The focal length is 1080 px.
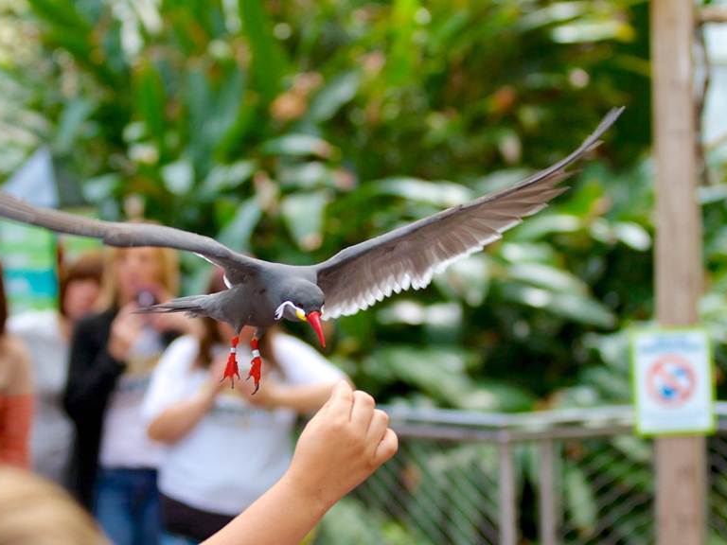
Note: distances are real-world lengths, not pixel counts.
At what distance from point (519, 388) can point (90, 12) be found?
4.01 m

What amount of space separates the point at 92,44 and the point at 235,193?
68.0 inches

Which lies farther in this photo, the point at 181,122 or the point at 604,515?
the point at 181,122

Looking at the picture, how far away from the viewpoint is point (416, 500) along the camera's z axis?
449 cm

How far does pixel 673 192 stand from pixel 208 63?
4051mm

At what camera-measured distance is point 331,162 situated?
243 inches

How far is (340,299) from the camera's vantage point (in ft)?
5.16

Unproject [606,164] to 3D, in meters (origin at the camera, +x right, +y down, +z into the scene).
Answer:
(1.62, -0.73, 7.24)

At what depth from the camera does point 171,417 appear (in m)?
2.98

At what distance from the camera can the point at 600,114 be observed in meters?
7.49

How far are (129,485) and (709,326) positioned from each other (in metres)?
3.02

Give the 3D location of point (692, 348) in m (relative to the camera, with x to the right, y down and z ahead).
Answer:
(1.06, 0.24, 3.48)

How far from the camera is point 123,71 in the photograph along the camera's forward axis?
7.06 metres

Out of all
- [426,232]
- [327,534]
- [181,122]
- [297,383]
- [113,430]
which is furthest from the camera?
[181,122]

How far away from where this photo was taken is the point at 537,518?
16.0 ft

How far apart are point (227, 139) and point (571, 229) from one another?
1916 mm

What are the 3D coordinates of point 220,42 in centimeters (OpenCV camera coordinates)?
(-92, -147, 685)

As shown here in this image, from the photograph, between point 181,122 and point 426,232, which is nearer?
point 426,232

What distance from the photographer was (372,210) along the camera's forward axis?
18.7ft

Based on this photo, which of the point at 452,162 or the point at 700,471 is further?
the point at 452,162

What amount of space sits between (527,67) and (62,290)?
415 centimetres

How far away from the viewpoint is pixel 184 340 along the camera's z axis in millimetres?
3171

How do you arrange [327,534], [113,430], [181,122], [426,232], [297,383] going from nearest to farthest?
[426,232] < [297,383] < [113,430] < [327,534] < [181,122]
